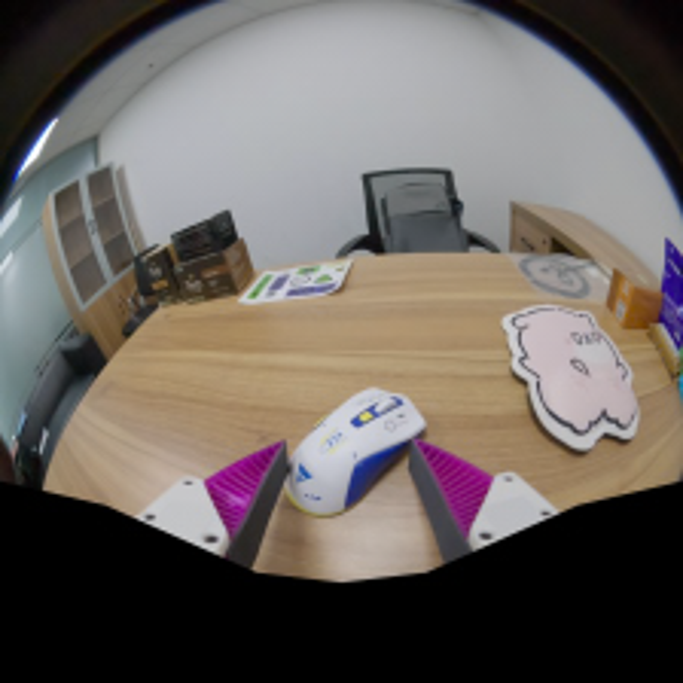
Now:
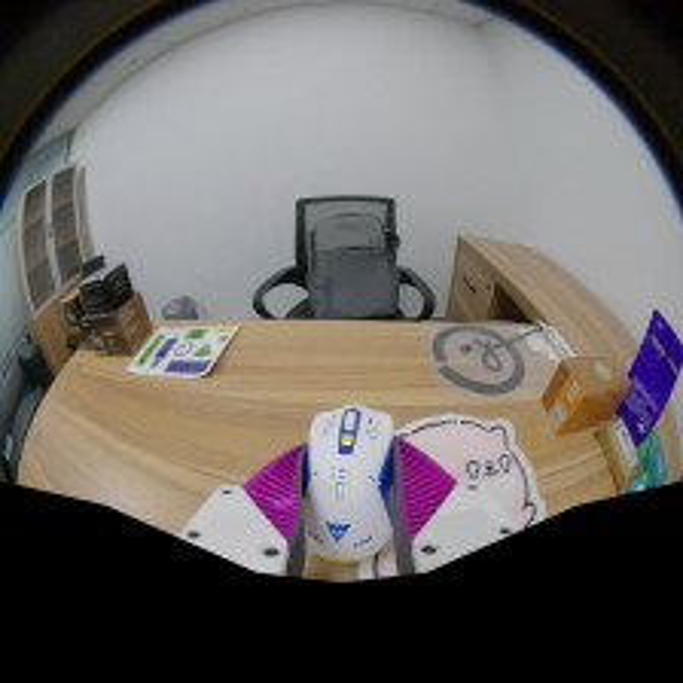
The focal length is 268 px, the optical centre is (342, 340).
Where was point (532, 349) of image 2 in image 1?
[591, 275]
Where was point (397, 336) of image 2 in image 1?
[492, 261]
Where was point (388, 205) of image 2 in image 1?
[446, 176]
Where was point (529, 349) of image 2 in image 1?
[589, 274]
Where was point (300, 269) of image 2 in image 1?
[373, 236]
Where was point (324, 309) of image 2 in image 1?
hidden
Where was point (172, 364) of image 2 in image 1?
[292, 291]
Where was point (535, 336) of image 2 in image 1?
[591, 268]
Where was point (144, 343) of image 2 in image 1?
[251, 283]
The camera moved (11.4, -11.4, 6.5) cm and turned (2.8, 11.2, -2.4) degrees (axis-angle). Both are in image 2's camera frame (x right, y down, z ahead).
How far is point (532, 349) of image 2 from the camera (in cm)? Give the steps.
In image 1: (591, 275)
Lens distortion: too large to triangulate
Depth by eye ≈ 39.0 cm
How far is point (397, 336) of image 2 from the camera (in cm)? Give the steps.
In image 1: (492, 261)
Lens distortion: too large to triangulate
Depth by eye ≈ 43.8 cm
